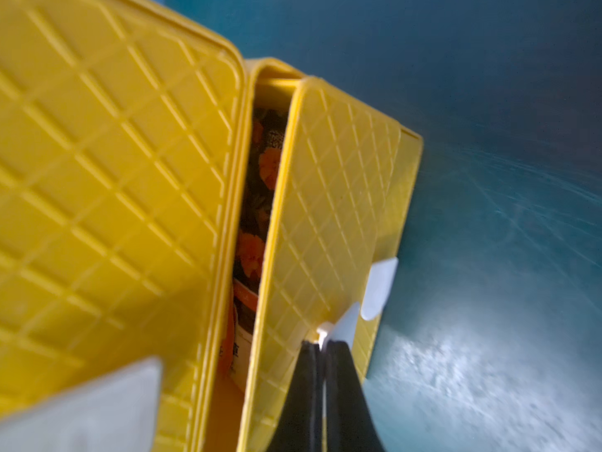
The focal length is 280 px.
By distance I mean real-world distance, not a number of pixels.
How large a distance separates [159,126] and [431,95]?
183 millimetres

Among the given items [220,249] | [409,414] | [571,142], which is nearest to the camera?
[220,249]

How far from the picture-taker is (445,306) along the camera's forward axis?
0.613 ft

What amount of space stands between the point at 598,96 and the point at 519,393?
0.513 feet

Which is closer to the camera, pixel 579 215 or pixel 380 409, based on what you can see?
pixel 579 215

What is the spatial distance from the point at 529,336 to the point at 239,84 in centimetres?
19.4

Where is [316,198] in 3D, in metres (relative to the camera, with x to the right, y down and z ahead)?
(0.005, -0.009, 0.089)

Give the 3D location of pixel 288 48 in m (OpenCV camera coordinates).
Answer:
(-0.012, -0.166, 0.269)

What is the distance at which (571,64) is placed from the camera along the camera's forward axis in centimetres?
13.7

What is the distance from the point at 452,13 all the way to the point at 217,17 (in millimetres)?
297

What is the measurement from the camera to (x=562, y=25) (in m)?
0.14

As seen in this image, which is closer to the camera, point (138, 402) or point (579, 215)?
point (138, 402)

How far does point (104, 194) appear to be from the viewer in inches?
2.36

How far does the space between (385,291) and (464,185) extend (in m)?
0.08

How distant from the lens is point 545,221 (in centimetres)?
14.9

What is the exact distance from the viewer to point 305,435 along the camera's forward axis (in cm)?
6.4

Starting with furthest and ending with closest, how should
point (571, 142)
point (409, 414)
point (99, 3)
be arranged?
point (409, 414) → point (571, 142) → point (99, 3)

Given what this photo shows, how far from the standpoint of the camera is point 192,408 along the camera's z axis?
9.4cm

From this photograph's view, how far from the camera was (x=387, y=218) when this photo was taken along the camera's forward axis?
0.17m

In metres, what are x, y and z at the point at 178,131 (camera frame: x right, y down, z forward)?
(-0.029, -0.021, 0.066)

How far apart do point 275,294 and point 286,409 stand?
0.03m

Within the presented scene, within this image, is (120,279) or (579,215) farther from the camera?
(579,215)

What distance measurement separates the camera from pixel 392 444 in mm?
218
